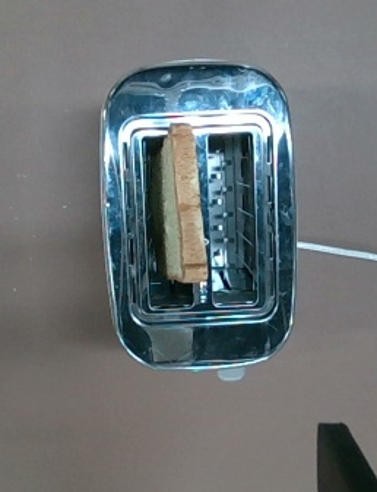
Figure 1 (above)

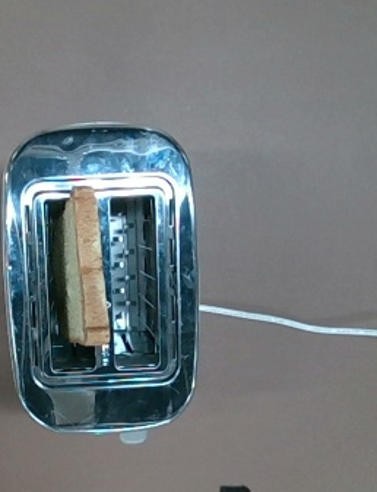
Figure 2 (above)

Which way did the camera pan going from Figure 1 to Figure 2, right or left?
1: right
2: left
1

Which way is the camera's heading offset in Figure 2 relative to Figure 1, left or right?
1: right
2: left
1

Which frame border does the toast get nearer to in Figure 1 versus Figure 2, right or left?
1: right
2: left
1

